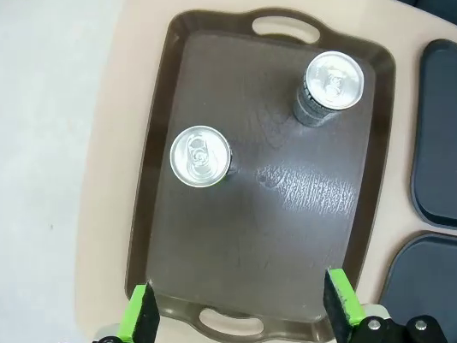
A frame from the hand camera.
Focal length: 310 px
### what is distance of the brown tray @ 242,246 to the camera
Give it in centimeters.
37.9 centimeters

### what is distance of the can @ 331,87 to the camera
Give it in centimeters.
23.7 centimeters

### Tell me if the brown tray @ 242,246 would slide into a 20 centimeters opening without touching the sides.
no

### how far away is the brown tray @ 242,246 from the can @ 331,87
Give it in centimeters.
21.8 centimeters

